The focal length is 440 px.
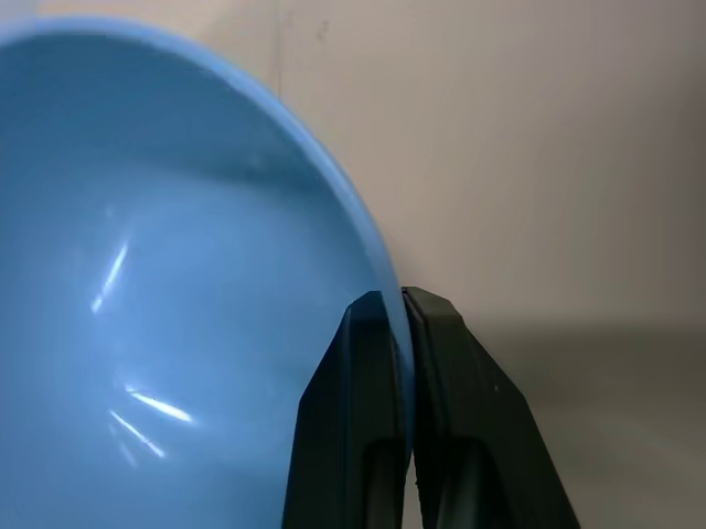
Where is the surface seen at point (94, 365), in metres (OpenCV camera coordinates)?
(-0.084, 0.033, 0.141)

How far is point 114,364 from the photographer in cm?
14.1

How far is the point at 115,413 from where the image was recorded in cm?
14.0

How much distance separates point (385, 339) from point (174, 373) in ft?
0.318

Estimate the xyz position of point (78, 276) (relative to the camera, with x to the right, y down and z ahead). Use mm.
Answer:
(-86, 3, 135)

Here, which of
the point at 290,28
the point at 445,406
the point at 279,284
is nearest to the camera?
the point at 445,406

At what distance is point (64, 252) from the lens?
0.130 meters

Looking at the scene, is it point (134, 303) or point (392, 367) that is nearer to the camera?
point (392, 367)

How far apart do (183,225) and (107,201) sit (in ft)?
0.073

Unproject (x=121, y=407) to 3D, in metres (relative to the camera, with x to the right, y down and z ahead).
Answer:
(-0.075, 0.046, 0.141)

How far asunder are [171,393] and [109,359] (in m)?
0.023

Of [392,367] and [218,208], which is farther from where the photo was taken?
[218,208]

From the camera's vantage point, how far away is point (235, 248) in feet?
0.405

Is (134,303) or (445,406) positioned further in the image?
(134,303)

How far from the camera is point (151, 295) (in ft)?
0.449

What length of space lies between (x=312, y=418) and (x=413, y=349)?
0.020 m

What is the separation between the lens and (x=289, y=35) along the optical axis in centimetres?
18.2

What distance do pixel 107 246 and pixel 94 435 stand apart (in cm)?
6.1

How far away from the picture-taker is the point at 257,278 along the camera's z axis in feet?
0.402

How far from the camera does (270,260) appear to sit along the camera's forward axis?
11.9 cm

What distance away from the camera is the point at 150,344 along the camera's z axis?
14.1 cm

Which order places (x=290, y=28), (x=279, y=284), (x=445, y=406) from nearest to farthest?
1. (x=445, y=406)
2. (x=279, y=284)
3. (x=290, y=28)
